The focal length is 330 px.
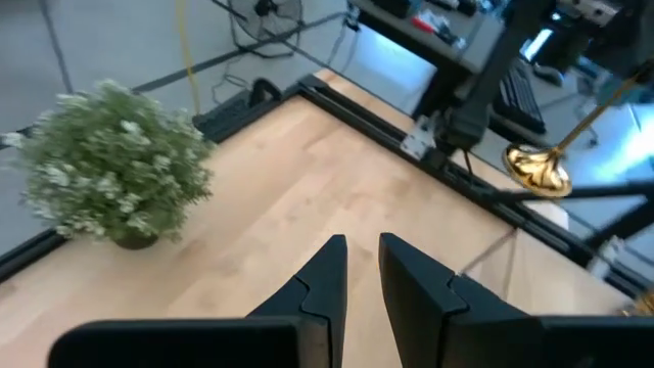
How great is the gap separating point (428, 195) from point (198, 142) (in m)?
0.50

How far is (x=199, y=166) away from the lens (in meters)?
0.38

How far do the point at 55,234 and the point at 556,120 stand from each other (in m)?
1.21

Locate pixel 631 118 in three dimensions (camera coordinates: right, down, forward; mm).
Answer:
(3413, -784, 3703)

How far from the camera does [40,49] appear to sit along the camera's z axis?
1.85m

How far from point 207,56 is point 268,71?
1.398ft

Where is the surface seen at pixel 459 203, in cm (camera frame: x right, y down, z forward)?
(28.6, 3.7, 72.6)

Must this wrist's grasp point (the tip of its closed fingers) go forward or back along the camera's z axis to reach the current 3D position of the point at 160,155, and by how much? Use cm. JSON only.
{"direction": "forward", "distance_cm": 21.9}

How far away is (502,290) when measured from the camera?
60.1 centimetres

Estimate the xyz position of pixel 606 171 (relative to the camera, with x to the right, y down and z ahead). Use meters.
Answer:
(2.412, -0.140, 2.847)

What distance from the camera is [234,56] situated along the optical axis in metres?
2.42

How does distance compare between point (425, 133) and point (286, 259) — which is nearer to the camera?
point (286, 259)

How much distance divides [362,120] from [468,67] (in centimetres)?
35.4

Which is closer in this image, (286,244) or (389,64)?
(286,244)

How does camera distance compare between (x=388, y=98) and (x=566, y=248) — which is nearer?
(x=566, y=248)

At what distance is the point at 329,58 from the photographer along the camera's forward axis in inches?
110.81

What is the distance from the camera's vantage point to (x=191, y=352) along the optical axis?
0.04m

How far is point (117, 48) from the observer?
6.796ft

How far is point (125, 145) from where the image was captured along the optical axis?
1.015 feet

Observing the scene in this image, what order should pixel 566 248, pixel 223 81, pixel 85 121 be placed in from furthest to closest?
pixel 223 81 → pixel 566 248 → pixel 85 121

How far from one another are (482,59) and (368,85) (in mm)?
1836

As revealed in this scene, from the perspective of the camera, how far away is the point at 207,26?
2595 mm

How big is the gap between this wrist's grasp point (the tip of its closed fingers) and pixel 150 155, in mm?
286

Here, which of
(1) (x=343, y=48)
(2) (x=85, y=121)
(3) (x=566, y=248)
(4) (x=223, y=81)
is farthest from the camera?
(1) (x=343, y=48)

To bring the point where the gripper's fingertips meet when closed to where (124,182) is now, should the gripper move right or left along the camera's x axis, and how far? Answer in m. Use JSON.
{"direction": "left", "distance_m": 0.208}

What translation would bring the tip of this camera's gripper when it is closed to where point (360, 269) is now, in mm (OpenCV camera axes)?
(40, 114, 428)

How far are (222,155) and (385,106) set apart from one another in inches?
18.73
